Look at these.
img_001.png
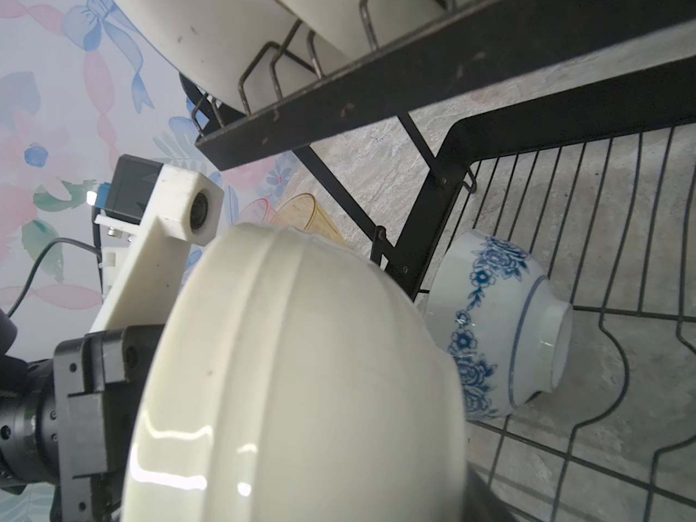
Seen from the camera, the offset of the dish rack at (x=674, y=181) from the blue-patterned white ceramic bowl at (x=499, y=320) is 167 mm to the right, 85 mm up and 79 mm forward.
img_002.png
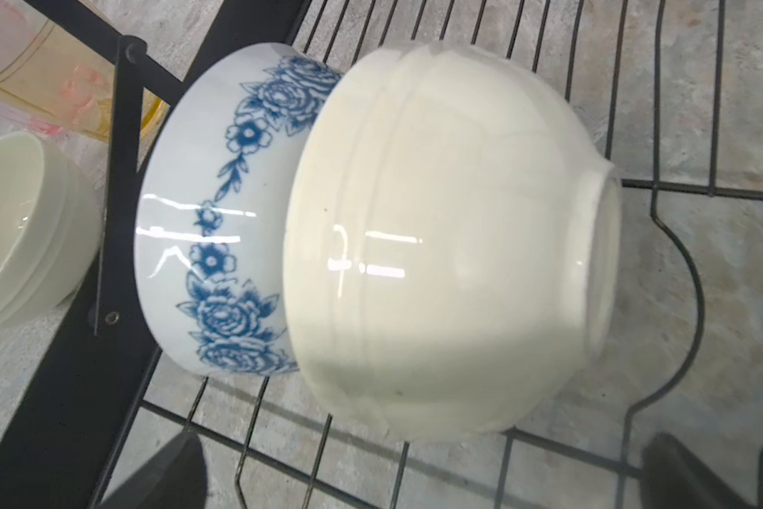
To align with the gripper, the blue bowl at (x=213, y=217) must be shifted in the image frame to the right.
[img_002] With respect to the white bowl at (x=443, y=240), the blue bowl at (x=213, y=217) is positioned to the left in the frame.
